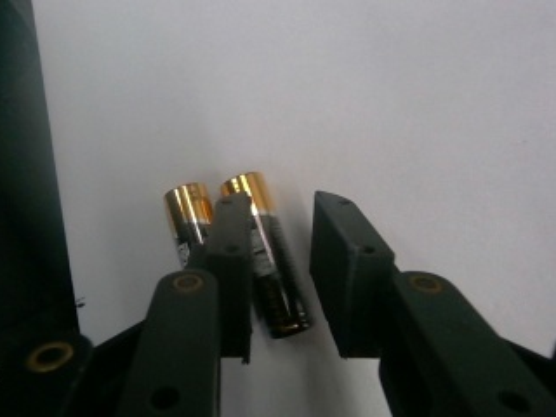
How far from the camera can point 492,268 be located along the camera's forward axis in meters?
0.121

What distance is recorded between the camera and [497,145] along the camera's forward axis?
12.9 cm

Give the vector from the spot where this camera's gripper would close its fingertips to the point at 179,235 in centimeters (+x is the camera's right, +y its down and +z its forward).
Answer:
(-2.9, 0.2, 0.0)

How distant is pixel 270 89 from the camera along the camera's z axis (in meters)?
0.135

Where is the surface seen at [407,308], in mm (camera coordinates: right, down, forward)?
(22, 17, 65)

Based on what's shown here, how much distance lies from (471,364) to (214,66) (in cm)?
12.2

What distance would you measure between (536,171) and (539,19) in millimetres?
54

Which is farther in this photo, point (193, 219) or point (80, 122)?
point (80, 122)

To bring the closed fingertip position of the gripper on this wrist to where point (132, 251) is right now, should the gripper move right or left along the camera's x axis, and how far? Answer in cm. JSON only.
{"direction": "left", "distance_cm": 4.9}

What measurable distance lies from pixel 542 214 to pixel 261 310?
0.303 ft

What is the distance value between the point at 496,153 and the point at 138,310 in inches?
5.03

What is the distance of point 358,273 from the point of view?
0.075 m

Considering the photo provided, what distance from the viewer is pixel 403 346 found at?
6.4 cm

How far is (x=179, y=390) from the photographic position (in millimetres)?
47

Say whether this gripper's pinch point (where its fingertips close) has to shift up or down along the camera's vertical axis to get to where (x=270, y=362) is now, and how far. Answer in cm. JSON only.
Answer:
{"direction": "down", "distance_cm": 4.1}

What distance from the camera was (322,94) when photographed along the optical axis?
0.439 feet

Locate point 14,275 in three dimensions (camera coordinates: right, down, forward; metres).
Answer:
(-0.099, 0.025, 0.133)

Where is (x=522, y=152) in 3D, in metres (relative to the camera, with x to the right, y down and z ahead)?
(0.078, -0.018, 0.128)

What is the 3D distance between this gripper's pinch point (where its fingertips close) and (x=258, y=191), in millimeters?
16

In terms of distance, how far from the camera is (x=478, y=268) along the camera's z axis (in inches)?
4.78

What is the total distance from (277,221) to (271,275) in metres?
0.018

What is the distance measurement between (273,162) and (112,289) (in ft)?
0.229

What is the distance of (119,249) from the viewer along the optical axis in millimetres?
126

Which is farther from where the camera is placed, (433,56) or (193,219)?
(433,56)
